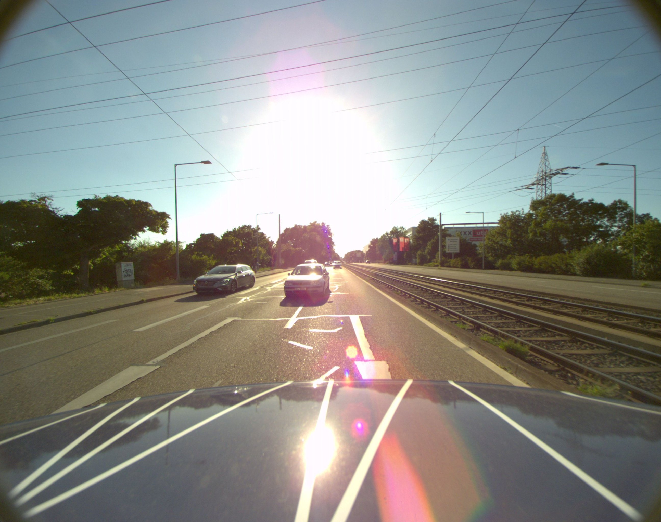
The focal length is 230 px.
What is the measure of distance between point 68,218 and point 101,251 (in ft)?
6.53

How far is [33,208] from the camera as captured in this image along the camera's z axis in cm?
910

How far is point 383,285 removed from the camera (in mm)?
15292

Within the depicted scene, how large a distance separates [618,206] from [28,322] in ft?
159

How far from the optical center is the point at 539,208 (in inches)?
1395

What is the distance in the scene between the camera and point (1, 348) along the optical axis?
16.1 feet

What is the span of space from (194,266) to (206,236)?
3168 mm

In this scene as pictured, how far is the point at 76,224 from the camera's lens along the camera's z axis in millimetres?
9623

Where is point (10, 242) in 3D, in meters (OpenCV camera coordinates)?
(-12.06, -0.80, 8.72)

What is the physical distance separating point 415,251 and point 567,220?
38965 millimetres

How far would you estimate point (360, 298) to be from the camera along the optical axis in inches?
391

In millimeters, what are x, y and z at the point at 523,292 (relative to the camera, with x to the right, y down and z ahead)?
(8890, 1332, 10766)

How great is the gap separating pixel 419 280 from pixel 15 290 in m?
22.2

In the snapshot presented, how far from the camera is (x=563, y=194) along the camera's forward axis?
3105 centimetres

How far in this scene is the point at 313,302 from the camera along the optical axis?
30.5 feet

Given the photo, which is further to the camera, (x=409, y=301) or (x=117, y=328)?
(x=409, y=301)

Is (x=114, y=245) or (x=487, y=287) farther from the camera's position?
(x=487, y=287)

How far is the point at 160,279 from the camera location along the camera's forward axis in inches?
712

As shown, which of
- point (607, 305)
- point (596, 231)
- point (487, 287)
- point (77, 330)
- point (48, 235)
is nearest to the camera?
point (77, 330)

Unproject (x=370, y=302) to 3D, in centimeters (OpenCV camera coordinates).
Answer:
(146, 150, 886)

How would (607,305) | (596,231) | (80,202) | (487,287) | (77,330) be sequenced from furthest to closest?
(596,231) → (487,287) → (80,202) → (607,305) → (77,330)

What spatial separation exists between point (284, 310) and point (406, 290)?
7652 millimetres
